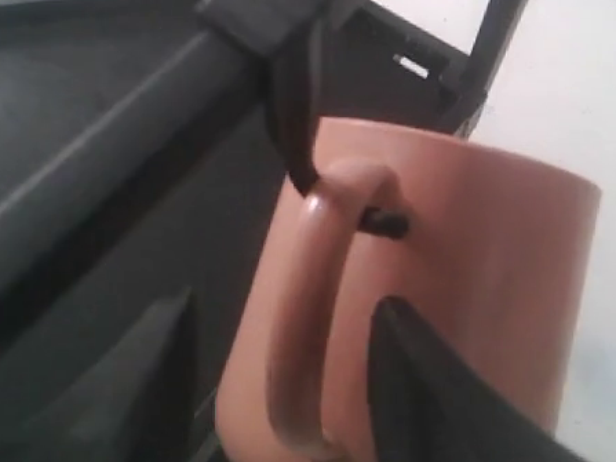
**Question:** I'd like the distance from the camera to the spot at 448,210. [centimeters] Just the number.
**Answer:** 14.6

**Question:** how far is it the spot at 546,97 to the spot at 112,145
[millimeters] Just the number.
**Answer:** 453

